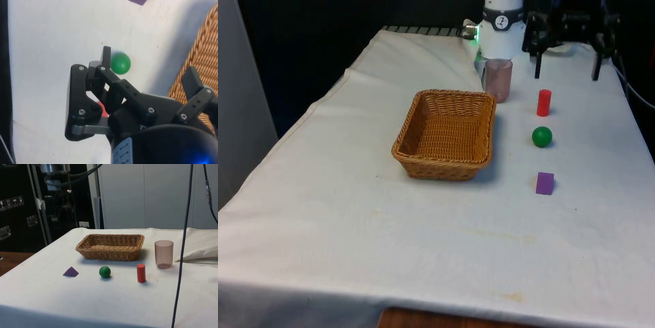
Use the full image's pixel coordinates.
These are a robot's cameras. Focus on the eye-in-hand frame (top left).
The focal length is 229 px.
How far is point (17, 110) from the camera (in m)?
0.59
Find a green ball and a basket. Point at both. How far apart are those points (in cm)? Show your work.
Green ball: pixel (121, 63), depth ≈ 45.7 cm
Basket: pixel (215, 45), depth ≈ 45.7 cm
Difference across the image ≈ 18.9 cm
Depth difference = 45.7 - 45.7 = 0.0 cm
Straight-line distance = sqrt(difference across the image^2 + depth difference^2) = sqrt(18.9^2 + 0.0^2) = 18.9 cm
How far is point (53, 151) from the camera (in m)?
0.70
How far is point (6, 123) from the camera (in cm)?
62.4
